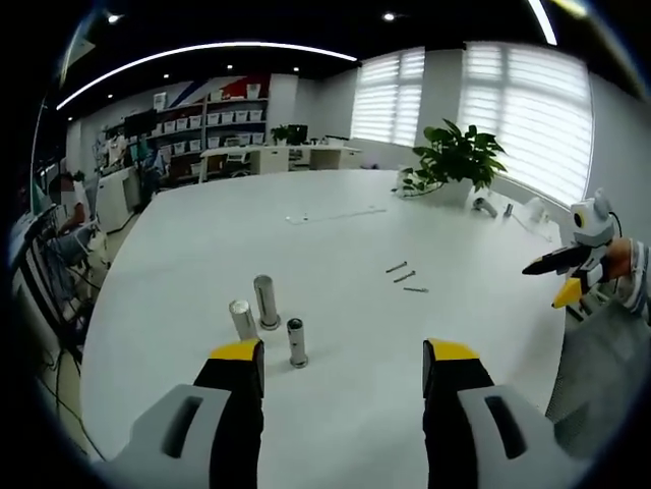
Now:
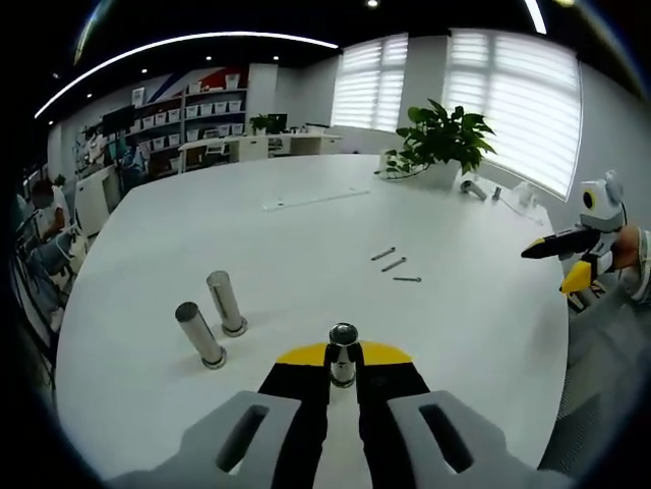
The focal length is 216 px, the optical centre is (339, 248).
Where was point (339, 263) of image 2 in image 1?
[358, 274]
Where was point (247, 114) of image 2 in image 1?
[268, 124]
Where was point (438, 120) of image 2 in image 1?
[453, 139]
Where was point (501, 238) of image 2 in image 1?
[507, 255]
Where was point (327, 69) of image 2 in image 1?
[346, 82]
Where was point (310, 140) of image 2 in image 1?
[330, 152]
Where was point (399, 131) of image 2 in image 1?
[415, 150]
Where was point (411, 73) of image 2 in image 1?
[428, 88]
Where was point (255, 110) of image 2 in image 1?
[276, 120]
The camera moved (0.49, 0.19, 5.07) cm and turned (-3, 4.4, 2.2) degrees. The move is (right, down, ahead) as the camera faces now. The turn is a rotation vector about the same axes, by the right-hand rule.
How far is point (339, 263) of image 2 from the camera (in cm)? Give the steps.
Match in image 1: (358, 274)
Lens distortion: small
With the camera's turn undone = (358, 274) rotated by (3, -4.4, -2.2) degrees = (342, 262)
Disparity in x = 342 - 339 = 3 px, too small to triangulate
Depth: about 29.1 cm
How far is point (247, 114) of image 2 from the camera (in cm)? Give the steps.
Match in image 1: (268, 124)
Lens distortion: too large to triangulate
Depth: about 389.4 cm
